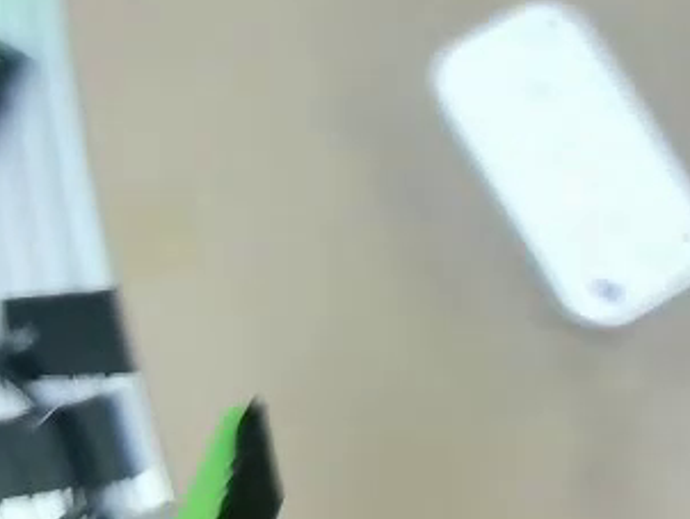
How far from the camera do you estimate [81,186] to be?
578mm

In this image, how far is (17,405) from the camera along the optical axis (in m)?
0.565

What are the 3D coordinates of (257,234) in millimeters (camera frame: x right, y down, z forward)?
(-43, -12, 403)

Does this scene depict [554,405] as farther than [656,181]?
Yes

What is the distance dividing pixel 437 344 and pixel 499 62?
13.2cm

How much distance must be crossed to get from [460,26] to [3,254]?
38.1cm

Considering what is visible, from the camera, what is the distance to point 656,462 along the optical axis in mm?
362

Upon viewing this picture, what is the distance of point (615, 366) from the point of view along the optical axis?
0.369 m

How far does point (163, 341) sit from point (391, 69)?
0.175m

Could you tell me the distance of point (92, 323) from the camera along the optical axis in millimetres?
555

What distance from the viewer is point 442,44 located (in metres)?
0.397

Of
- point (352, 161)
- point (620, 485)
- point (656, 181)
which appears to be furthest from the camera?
point (352, 161)

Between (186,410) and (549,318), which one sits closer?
(549,318)

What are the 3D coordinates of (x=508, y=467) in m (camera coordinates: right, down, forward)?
(0.074, 0.098, 0.374)

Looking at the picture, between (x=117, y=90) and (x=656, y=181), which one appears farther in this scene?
(x=117, y=90)

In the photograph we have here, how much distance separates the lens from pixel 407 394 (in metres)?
0.384

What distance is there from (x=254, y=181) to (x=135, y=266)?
0.075 m

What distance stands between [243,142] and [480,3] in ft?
0.451

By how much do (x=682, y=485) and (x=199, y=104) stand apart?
0.990ft

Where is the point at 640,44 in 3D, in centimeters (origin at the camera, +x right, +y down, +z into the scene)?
(14.5, -10.5, 38.0)

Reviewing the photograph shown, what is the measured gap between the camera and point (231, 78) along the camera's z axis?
16.28 inches

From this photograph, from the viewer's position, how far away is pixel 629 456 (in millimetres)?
364

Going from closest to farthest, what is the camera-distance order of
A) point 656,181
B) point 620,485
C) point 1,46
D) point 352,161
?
point 656,181 → point 620,485 → point 352,161 → point 1,46
